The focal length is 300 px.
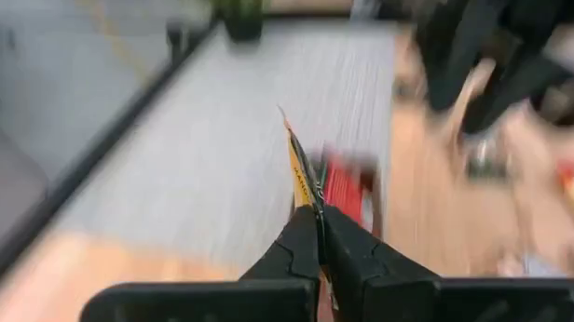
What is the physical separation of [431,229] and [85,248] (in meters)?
0.36

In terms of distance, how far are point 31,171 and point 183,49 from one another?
1.66 meters

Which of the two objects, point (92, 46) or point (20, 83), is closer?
point (20, 83)

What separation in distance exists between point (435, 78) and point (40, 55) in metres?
3.42

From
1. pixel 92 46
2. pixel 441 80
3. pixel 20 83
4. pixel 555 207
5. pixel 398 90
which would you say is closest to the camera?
pixel 441 80

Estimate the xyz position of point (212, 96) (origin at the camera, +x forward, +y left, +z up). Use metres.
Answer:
(0.475, 0.117, 0.102)

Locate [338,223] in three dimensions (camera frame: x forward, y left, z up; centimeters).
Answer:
(8.7, -1.5, -1.8)

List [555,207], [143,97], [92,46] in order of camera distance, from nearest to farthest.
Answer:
[555,207], [143,97], [92,46]

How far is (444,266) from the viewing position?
0.875ft

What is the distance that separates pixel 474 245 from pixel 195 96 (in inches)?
16.54

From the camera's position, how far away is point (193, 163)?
384 millimetres

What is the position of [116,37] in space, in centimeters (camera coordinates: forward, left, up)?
(267.0, 152.4, 110.6)

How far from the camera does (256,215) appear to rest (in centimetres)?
32.3

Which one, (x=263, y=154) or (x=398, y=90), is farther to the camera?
(x=398, y=90)

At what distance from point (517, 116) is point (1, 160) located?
94.27 inches

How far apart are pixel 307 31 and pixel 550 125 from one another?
1.479ft

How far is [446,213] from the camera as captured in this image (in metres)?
0.30

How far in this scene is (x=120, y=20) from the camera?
2.89 metres

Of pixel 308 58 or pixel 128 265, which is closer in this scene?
pixel 128 265

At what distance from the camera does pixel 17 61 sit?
255.0cm

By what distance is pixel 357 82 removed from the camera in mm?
458

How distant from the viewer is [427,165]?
1.124ft

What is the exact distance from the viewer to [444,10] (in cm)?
18.1
